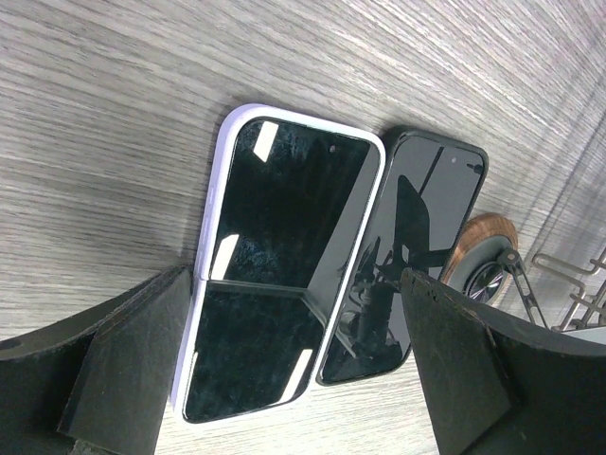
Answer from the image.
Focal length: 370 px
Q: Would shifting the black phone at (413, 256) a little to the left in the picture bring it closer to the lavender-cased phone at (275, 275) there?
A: yes
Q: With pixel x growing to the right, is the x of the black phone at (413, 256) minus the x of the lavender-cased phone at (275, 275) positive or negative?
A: positive
